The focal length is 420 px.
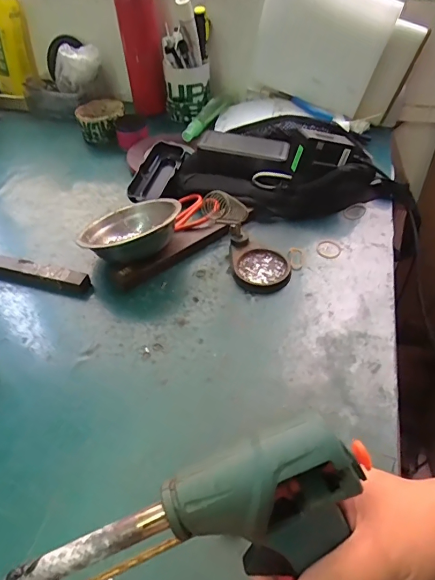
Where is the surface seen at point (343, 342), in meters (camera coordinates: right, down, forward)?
(0.127, 0.053, 0.421)

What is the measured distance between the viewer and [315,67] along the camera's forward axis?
699 millimetres

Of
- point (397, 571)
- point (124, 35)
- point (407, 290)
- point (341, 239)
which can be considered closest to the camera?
point (397, 571)

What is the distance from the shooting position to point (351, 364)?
1.320 ft

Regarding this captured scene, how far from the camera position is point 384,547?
20.3 cm

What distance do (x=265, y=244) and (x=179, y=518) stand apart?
37.8cm

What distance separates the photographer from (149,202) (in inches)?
21.55

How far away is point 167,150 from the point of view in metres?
0.62

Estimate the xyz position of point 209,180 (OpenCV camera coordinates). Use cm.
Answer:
(-1.2, -15.4, 59.1)

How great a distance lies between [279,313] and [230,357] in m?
0.08

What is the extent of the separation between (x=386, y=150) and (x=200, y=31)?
35.3 centimetres

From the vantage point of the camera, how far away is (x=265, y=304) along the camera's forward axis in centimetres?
46.9

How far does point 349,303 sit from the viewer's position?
18.11 inches

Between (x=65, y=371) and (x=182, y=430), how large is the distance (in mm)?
135

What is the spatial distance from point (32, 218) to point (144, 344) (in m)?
0.29

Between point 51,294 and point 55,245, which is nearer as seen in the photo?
point 51,294

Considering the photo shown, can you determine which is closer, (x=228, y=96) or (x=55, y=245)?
(x=55, y=245)

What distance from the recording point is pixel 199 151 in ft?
1.96

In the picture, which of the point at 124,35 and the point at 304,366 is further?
the point at 124,35

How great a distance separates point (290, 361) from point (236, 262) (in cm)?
14.6

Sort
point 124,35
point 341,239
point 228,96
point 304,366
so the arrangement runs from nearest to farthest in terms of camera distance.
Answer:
point 304,366 < point 341,239 < point 124,35 < point 228,96

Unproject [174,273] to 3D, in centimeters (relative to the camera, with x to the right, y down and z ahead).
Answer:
(-5.2, -2.0, 50.7)

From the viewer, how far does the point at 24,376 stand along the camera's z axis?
0.41 meters
